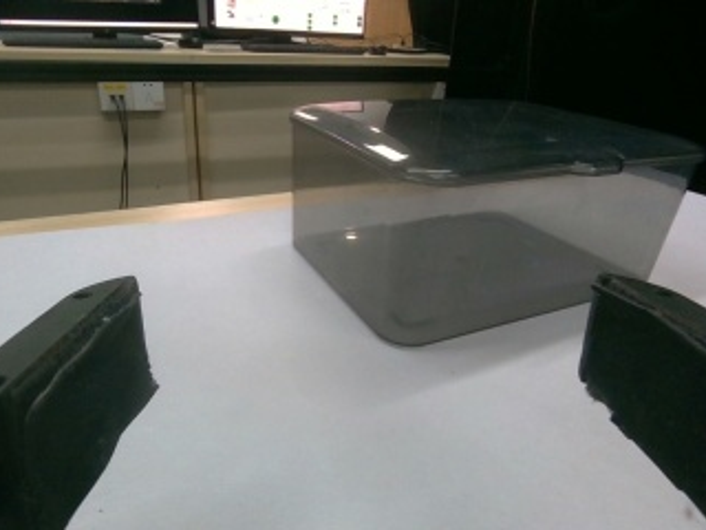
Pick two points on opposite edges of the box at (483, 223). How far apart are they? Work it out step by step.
Physical span ≈ 25.4 cm
Edge pixels: (292, 223), (671, 223)
Span in the image = 671 - 292 = 379 px
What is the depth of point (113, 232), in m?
0.383
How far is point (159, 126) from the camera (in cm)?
139.7
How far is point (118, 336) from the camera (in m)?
0.079
